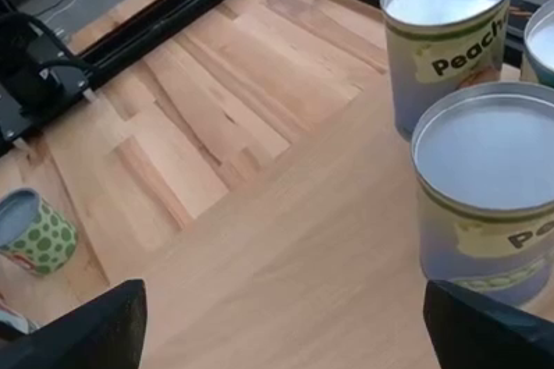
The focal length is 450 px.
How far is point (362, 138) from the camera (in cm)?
33.5
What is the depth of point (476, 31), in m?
0.23
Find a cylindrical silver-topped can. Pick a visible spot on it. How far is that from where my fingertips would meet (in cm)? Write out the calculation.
Where the fingertips would meet: pixel (292, 295), depth ≈ 10.9 cm
Cylindrical silver-topped can: pixel (443, 0), depth ≈ 24.3 cm
Ahead = object depth - fingertip depth = 24.3 - 10.9 = 13.4 cm
Right of the fingertips ≈ 9.5 cm
Down from the fingertips ≈ -13.6 cm
Total distance = sqrt(ahead^2 + right^2 + down^2) = sqrt(13.4^2 + 9.5^2 + (-13.6)^2) = 21.3 cm
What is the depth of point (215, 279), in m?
0.31
